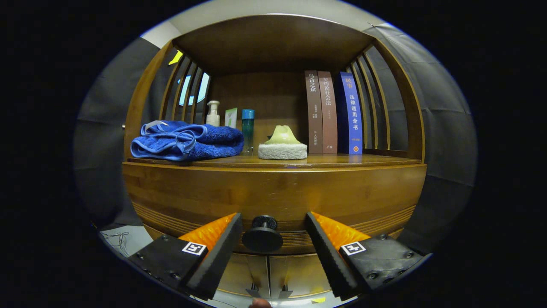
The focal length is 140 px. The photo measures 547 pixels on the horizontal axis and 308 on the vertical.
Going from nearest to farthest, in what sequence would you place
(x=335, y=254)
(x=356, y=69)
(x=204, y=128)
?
(x=335, y=254) < (x=204, y=128) < (x=356, y=69)

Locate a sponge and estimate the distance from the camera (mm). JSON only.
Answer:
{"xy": [282, 147], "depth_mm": 189}

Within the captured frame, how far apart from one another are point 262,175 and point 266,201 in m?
0.032

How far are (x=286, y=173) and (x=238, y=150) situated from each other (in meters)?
0.174

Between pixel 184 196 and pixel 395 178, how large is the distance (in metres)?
0.272

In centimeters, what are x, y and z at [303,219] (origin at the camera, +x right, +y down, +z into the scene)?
(2.9, 7.5, 13.9)

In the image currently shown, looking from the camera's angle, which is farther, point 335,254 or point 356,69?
point 356,69

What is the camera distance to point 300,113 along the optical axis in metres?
0.479

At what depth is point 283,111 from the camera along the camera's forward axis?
0.478m

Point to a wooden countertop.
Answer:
(363,160)

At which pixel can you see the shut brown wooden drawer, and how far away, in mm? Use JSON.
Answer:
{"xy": [273, 194], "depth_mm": 136}

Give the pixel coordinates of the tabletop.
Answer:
(342,160)

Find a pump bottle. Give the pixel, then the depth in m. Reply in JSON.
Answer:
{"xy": [213, 114], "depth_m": 0.382}

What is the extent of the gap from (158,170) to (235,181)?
0.377 ft

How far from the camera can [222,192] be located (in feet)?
0.447

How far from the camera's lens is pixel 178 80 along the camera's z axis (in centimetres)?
26.7

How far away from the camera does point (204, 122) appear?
455 millimetres

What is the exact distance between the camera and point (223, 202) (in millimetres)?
137

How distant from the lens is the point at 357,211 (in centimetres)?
14.0

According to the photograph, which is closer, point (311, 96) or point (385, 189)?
point (385, 189)

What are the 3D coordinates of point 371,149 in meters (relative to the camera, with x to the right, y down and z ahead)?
(0.249, -0.030, 0.308)

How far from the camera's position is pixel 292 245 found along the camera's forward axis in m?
0.136

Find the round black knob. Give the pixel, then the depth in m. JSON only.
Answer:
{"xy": [262, 236], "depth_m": 0.105}
